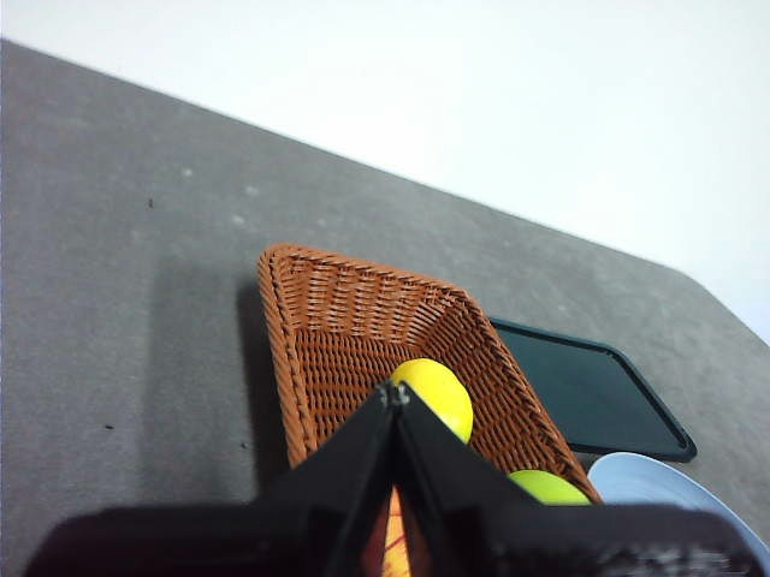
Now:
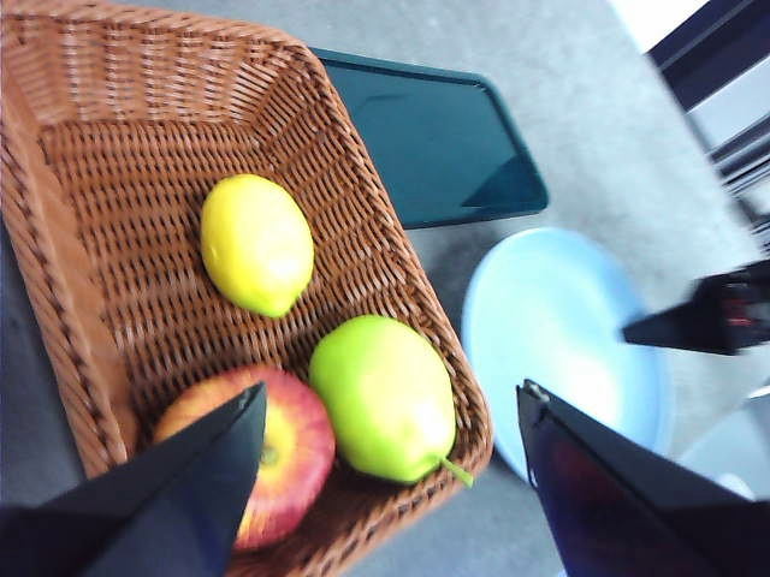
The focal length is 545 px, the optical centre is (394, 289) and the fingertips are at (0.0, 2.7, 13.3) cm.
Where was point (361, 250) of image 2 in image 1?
[512, 435]
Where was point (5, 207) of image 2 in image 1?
[276, 353]
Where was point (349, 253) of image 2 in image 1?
[501, 438]
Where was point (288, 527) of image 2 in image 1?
out of view
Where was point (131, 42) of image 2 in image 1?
[352, 280]
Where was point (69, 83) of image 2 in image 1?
[309, 303]
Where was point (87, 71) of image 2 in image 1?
[321, 296]
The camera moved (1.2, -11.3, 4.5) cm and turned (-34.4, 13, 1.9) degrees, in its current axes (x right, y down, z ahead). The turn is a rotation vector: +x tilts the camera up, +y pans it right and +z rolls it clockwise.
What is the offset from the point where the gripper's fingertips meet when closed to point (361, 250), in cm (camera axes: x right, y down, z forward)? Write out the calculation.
In image 1: (512, 435)
Lens distortion: small
Corrected for the turn = (512, 435) rotated by (34.4, -13, -1.9) degrees = (383, 94)
Parallax in y = 94 − 250 = -156 px
Pixels from centre = 94 − 289 = -195 px
Depth = (focal length × move down − pixels from centre × move ahead) / parallax = (545 × (-11.3) − (-195) × 4.5) / (-156) = (-6158.5 − (-877.5)) / (-156) = -5281 / (-156) = 33.9 cm
Right of the camera = (x − centre x) × depth / focal length = (361 − 394) × 33.9 / 545 = -2.1 cm
Down from the camera = (y − centre y) × depth / focal length = (250 − 289) × 33.9 / 545 = -2.4 cm
Offset = (right, down, depth) − fingertips = (-2.1, -2.4, 33.9) − (0.0, 2.7, 13.3) = (-2.1, -5.1, 20.6) cm
Between the fingers? no
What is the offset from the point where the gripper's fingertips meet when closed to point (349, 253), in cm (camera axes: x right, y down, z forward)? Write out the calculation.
In image 1: (501, 438)
Lens distortion: small
Corrected for the turn = (501, 438) rotated by (34.4, -13, -1.9) degrees = (372, 97)
Parallax in y = 97 − 253 = -156 px
Pixels from centre = 97 − 289 = -192 px
Depth = (focal length × move down − pixels from centre × move ahead) / parallax = (545 × (-11.3) − (-192) × 4.5) / (-156) = (-6158.5 − (-864)) / (-156) = -5294.5 / (-156) = 33.9 cm
Right of the camera = (x − centre x) × depth / focal length = (349 − 394) × 33.9 / 545 = -2.8 cm
Down from the camera = (y − centre y) × depth / focal length = (253 − 289) × 33.9 / 545 = -2.2 cm
Offset = (right, down, depth) − fingertips = (-2.8, -2.2, 33.9) − (0.0, 2.7, 13.3) = (-2.8, -4.9, 20.6) cm
Between the fingers? no
